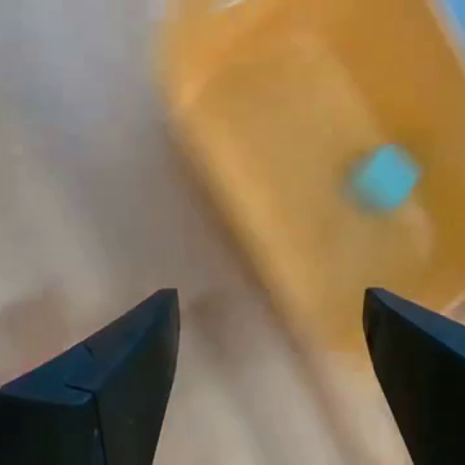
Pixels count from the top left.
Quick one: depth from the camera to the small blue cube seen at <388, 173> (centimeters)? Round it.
25
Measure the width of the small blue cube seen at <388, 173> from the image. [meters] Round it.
0.04
